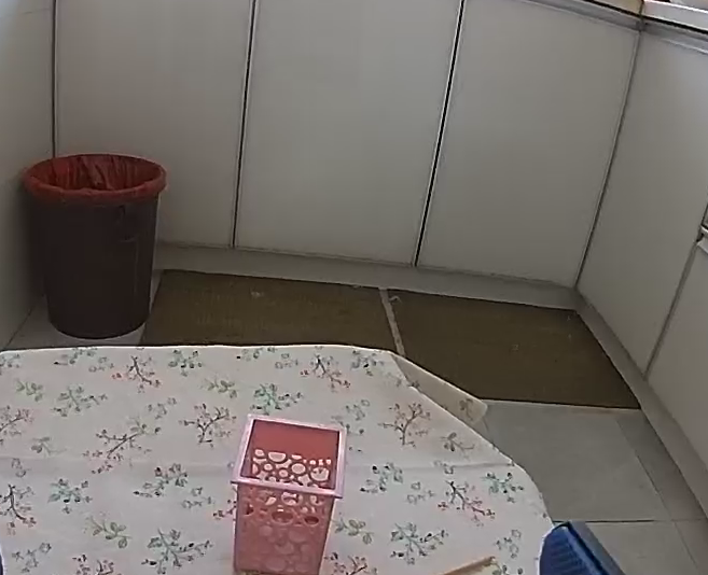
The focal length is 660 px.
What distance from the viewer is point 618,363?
1.371 m

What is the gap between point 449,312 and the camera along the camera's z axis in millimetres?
1481

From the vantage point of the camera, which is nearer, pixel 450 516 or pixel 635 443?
pixel 450 516

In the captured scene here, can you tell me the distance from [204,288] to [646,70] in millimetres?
1059

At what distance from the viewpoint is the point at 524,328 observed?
146.7 cm

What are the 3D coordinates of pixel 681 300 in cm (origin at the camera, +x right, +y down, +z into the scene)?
(59.8, 1.3, 110.7)

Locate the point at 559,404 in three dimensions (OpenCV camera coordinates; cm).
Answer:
(40.1, 21.8, 123.0)

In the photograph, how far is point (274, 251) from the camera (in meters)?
1.436

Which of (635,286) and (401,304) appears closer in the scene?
(635,286)

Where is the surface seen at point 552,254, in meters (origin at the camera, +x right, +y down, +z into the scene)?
(0.460, -0.081, 1.493)

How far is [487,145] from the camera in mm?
1358

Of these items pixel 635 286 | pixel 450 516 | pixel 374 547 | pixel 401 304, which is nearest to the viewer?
pixel 374 547

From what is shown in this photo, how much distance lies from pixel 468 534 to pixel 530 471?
1.763 feet

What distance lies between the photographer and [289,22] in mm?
1207

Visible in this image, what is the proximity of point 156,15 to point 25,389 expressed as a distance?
0.843m

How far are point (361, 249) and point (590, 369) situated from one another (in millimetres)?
561

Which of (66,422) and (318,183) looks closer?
(66,422)

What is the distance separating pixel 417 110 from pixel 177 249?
591 millimetres

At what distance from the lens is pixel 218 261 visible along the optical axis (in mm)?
1438

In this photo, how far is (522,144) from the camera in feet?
4.474

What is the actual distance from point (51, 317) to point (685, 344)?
46.53 inches

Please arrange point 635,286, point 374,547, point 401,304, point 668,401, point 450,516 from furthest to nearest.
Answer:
point 401,304
point 635,286
point 668,401
point 450,516
point 374,547

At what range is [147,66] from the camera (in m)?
1.215
